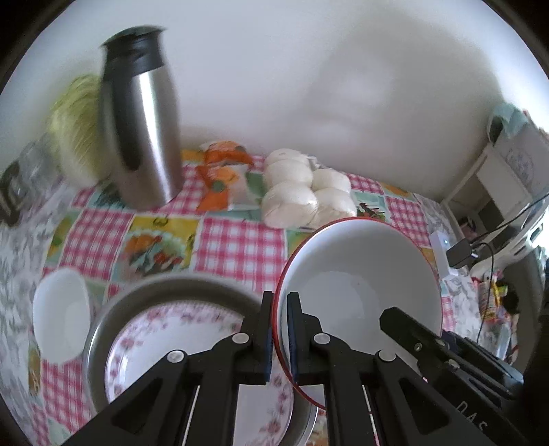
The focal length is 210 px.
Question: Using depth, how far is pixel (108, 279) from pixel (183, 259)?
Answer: 12.0 centimetres

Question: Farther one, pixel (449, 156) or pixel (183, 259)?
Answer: pixel (449, 156)

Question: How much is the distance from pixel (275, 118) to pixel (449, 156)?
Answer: 50.9 centimetres

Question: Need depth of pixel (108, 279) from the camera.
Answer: 21.9 centimetres

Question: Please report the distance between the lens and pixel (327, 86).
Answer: 31.8 centimetres

